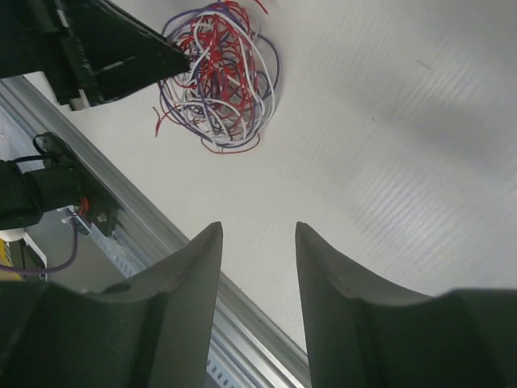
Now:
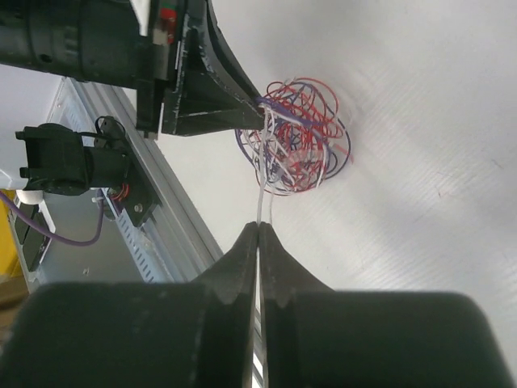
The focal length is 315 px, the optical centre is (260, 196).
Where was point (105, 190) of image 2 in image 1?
[71, 208]
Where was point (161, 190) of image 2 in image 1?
[117, 194]
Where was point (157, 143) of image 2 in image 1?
[98, 147]
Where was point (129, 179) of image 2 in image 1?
[84, 191]
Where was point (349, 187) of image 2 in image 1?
[283, 137]
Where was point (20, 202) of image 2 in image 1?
[7, 241]
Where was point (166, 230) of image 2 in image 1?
[136, 232]
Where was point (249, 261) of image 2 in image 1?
on the gripper
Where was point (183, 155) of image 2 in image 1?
[124, 152]
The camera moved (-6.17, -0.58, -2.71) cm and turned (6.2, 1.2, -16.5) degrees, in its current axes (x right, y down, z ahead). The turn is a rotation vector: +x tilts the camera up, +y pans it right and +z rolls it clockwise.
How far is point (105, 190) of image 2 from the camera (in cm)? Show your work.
Same point in image 1: (71, 208)
Lens distortion: small
Corrected for the turn = (71, 208) rotated by (-6.2, -1.2, 16.5) degrees = (61, 186)
Disparity in x = 61 - 105 = -44 px
Pixels from centre = 61 - 260 = -199 px
Depth = (focal length * move right - pixels from centre * move ahead) / disparity = (315 * (-6.17) - (-199) * (-2.71)) / (-44) = (-1943.55 - 539.29) / (-44) = -2482.84 / (-44) = 56.4 cm
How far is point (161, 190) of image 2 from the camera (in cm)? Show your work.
Same point in image 1: (117, 194)
Lens distortion: small
Corrected for the turn = (117, 194) rotated by (-6.2, -1.2, 16.5) degrees = (111, 186)
Disparity in x = 111 - 161 = -50 px
Pixels from centre = 111 - 260 = -149 px
Depth = (focal length * move right - pixels from centre * move ahead) / disparity = (315 * (-6.17) - (-149) * (-2.71)) / (-50) = (-1943.55 - 403.79) / (-50) = -2347.34 / (-50) = 46.9 cm
